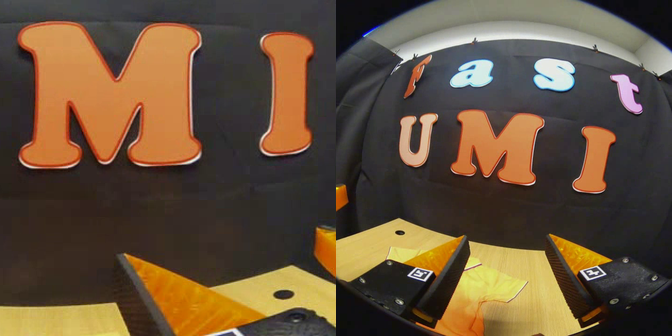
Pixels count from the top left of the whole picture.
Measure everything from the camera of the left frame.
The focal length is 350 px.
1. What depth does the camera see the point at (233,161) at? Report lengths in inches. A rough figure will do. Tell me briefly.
In this image, the depth of the point at (233,161) is roughly 32 in.
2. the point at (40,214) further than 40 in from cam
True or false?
false
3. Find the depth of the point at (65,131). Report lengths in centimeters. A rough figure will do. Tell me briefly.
The distance between the lens and the point at (65,131) is 66 cm.
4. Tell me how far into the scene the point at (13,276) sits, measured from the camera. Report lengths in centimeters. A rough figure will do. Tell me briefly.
Along the camera's viewing axis, the point at (13,276) is 69 cm out.
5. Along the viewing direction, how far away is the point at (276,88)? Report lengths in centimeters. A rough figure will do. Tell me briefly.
Measured from the camera, the point at (276,88) is 82 cm away.
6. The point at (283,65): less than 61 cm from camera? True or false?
false
